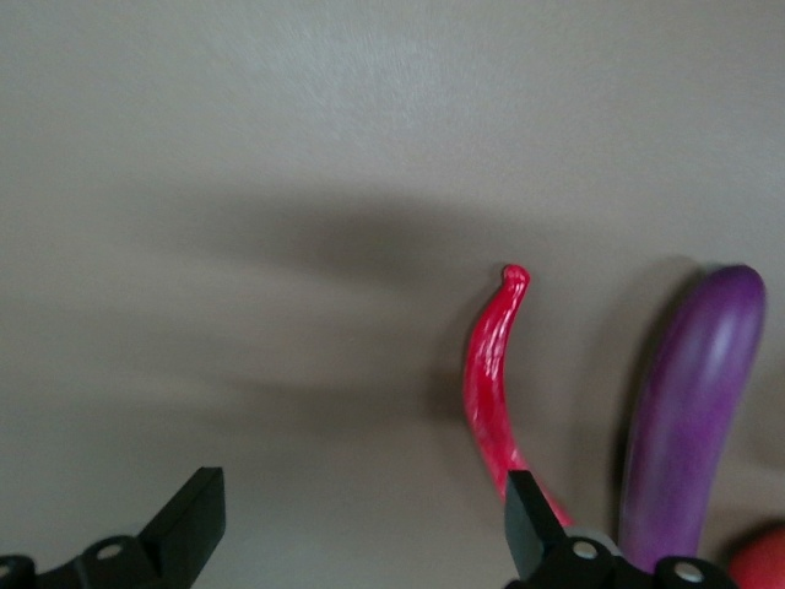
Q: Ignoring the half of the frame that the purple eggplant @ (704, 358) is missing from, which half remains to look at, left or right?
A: right
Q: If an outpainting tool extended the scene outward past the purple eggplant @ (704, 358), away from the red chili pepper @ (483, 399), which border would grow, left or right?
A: right
